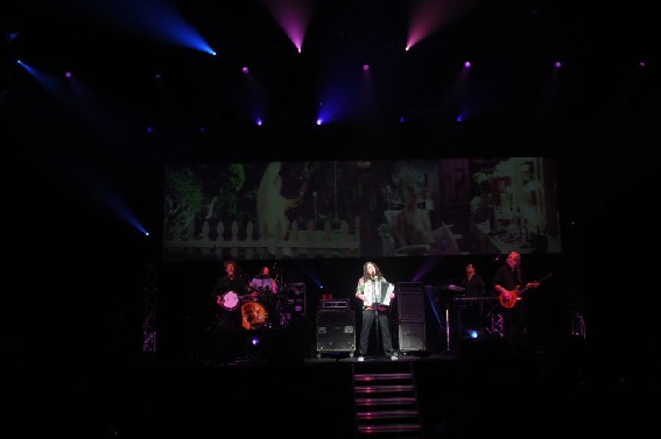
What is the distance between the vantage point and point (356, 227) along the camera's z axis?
12.1m

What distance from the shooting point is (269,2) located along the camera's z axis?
29.1ft

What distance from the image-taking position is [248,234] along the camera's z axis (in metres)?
12.1

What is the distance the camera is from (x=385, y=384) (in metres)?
8.79

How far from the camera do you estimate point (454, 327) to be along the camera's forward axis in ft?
37.5

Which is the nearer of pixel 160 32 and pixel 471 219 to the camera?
pixel 160 32

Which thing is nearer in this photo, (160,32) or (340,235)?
(160,32)

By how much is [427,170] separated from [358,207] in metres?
1.61

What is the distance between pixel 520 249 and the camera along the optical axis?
11843 millimetres

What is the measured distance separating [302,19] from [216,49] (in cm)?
177

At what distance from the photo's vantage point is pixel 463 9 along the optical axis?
29.6 ft

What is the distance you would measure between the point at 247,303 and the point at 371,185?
11.6 ft

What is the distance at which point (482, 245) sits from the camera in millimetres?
11889

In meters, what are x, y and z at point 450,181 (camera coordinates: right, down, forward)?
(2.45, -0.79, 12.15)

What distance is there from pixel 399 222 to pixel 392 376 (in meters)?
4.01

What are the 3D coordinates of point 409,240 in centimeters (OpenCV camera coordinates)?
(160, 42, 1199)

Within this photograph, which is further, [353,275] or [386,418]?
[353,275]

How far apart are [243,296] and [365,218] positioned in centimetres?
302

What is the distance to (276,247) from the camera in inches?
474

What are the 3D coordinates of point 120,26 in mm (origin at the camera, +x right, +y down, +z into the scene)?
(-3225, -2975, 9179)

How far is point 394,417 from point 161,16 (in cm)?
678
